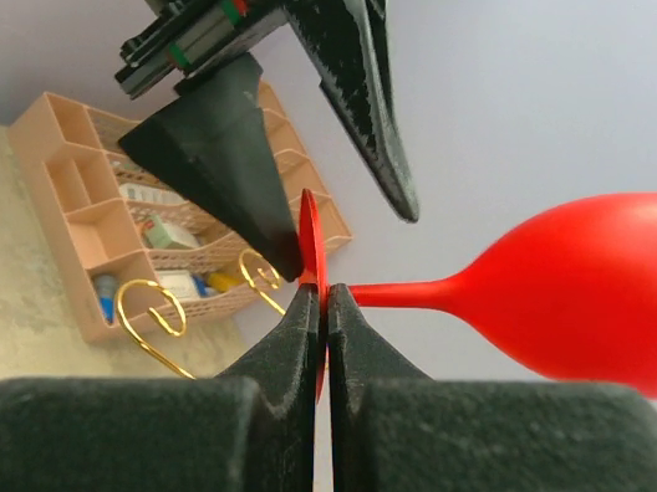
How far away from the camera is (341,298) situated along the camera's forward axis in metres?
0.128

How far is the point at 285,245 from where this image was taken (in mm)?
184

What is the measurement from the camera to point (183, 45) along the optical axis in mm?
152

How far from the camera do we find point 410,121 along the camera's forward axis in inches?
30.91

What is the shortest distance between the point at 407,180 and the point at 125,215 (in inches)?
22.53

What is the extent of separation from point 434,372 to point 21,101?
0.730 m

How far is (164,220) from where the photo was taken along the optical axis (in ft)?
2.497

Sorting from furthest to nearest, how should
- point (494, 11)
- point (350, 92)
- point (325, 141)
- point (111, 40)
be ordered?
point (325, 141)
point (494, 11)
point (111, 40)
point (350, 92)

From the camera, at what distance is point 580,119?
0.692m

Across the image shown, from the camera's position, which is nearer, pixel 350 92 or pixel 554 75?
pixel 350 92

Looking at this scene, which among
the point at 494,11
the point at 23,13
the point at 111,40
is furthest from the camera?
the point at 494,11

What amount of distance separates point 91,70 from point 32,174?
184mm

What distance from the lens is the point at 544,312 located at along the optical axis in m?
0.161

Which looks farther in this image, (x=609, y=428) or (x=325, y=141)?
(x=325, y=141)

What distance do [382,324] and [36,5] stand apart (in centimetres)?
64.7

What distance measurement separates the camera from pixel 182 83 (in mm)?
180

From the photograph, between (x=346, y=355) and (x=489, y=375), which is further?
(x=489, y=375)

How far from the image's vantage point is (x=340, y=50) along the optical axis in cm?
14.2

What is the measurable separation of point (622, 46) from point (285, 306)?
64.7cm

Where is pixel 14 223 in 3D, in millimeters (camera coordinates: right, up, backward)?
(-389, 28, -598)

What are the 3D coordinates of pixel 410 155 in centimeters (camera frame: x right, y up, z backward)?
(13.1, 14.5, -78.4)

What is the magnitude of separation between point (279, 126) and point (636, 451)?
85.7cm

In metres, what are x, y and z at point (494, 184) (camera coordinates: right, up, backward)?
(0.250, 0.093, -0.735)
